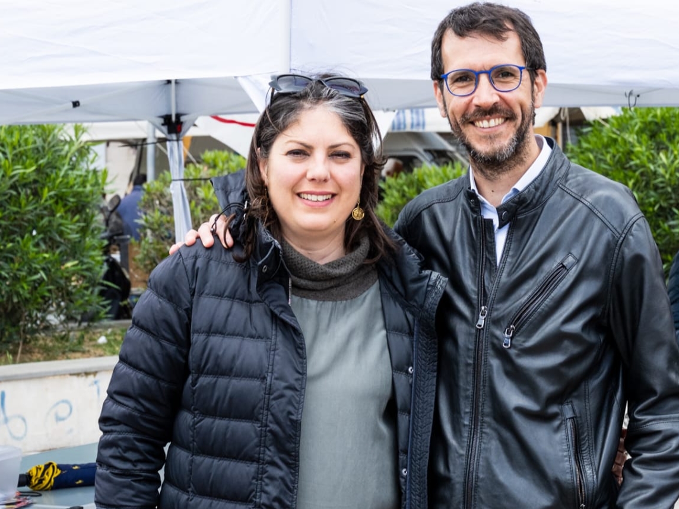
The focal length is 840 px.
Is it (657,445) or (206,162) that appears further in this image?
(206,162)

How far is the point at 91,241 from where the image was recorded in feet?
22.3

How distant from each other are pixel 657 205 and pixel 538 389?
182 inches

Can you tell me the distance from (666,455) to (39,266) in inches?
206

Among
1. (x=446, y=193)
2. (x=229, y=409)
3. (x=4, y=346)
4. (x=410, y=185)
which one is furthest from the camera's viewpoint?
(x=410, y=185)

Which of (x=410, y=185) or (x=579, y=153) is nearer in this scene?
(x=579, y=153)

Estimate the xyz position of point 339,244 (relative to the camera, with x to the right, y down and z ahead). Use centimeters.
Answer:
(0, -3, 215)

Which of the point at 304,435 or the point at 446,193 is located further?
the point at 446,193

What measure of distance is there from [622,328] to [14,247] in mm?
5174

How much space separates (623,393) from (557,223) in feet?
1.44

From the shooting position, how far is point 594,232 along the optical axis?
6.54 feet

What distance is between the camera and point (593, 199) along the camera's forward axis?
6.69ft

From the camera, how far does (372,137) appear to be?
2.13m

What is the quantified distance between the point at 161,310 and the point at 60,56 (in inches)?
50.9

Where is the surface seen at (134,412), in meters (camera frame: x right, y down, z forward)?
(-0.46, 0.36, 1.90)

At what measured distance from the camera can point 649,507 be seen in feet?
6.29

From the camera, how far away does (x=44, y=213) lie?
6.38 m

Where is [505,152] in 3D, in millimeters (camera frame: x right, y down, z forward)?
(410, -252, 2074)

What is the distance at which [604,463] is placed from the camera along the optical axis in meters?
1.96

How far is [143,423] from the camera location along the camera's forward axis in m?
1.90

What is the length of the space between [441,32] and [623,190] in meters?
0.63

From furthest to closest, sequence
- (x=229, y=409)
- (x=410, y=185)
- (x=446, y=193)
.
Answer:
(x=410, y=185), (x=446, y=193), (x=229, y=409)

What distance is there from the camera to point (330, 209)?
2008mm
